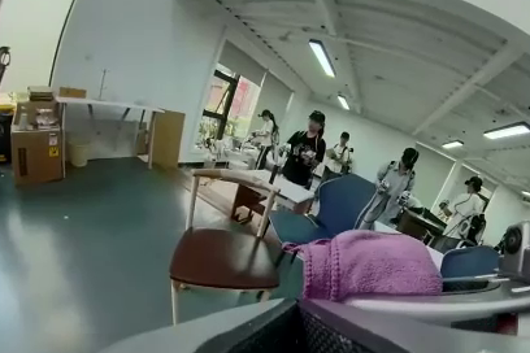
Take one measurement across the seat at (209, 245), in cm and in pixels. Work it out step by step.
True size ≈ 37.9 cm
Endpoints: (176, 246), (266, 245)
Apparent size = √((266 - 176)² + (246 - 245)²) = 90 px
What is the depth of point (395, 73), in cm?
271.1
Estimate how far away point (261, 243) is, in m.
0.895
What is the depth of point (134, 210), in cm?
132.7
